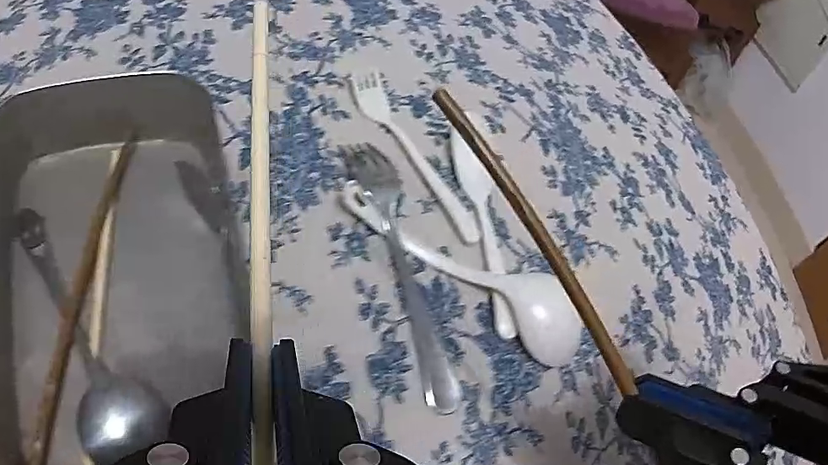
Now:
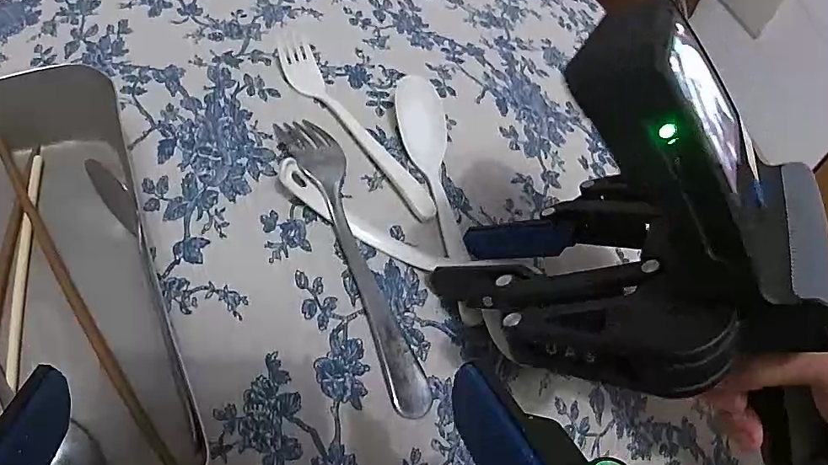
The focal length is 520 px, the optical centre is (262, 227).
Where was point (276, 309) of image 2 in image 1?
[336, 309]
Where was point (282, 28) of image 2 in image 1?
[354, 54]
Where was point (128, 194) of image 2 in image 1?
[217, 197]
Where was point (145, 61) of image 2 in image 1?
[228, 72]
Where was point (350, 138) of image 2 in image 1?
[409, 164]
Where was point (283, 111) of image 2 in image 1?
[351, 133]
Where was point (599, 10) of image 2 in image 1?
[643, 59]
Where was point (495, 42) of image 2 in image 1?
[544, 85]
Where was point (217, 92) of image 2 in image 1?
[294, 109]
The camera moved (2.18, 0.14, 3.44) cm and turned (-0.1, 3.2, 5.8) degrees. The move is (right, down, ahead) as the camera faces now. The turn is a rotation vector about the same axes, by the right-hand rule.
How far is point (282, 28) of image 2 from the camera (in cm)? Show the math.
In image 1: (354, 54)
Lens distortion: too large to triangulate
Depth ~ 35.3 cm
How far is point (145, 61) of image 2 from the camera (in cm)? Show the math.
In image 1: (228, 72)
Lens distortion: too large to triangulate
Depth ~ 32.2 cm
